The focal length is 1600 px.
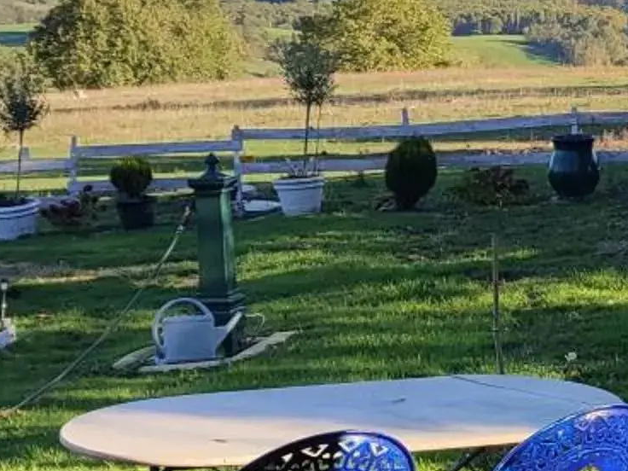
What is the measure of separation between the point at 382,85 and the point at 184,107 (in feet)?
4.29

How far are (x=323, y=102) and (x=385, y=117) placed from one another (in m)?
0.46

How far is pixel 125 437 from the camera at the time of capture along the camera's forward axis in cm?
292

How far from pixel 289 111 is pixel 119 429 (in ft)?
26.1

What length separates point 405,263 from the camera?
10.1m

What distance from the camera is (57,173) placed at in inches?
408

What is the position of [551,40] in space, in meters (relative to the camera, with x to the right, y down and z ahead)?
(1.71, -1.42, 11.59)

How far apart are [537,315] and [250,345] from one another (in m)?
1.65

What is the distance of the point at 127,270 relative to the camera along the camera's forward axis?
10143 mm

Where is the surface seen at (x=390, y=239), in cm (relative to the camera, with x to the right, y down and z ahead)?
(49, 2, 1035)

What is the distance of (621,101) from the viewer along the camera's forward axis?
36.1ft

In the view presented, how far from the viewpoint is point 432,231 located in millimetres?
10467

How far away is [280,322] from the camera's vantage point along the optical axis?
9.15m

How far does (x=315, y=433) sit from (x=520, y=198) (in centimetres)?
795

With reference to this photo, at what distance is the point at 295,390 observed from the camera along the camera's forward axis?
3.47 metres

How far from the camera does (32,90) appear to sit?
33.9ft

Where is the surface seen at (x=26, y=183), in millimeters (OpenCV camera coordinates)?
(-1670, -320, 10320)
